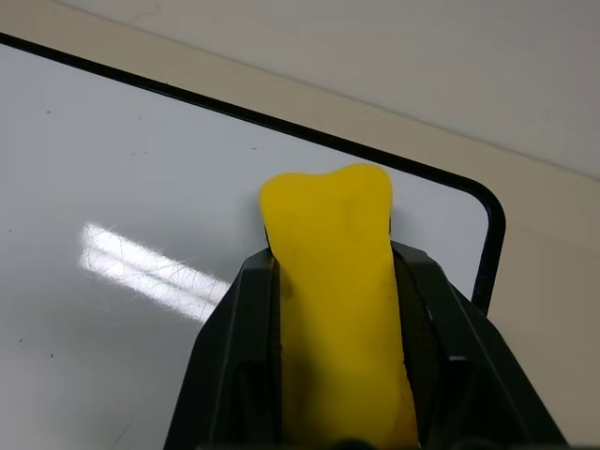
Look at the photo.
Q: Along the viewing direction, how far away is the point at (232, 215)? Roughly is fine.
A: about 12 cm
Q: what is distance of the point at (170, 175) to the camera
Roughly is fine.
A: about 12 cm
Q: Along the viewing direction, how far away is the point at (596, 196)? Roughly is fine.
A: about 12 cm
Q: Which is closer to where the photo was taken from, the point at (343, 157) or the point at (295, 209)?
A: the point at (295, 209)
Q: Please tell me the depth of the point at (143, 127) as seen from the camera. Roughly is fine.
A: about 13 cm
